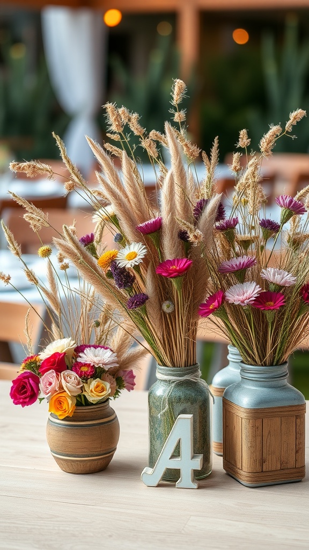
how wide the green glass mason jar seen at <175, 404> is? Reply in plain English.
Maybe 0.1 meters.

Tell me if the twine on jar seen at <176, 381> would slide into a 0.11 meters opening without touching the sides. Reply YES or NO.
YES

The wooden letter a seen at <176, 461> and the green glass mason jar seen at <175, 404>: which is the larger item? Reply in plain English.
The green glass mason jar is bigger.

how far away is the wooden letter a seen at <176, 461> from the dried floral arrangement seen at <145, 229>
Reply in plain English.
It comes to 0.4 meters.

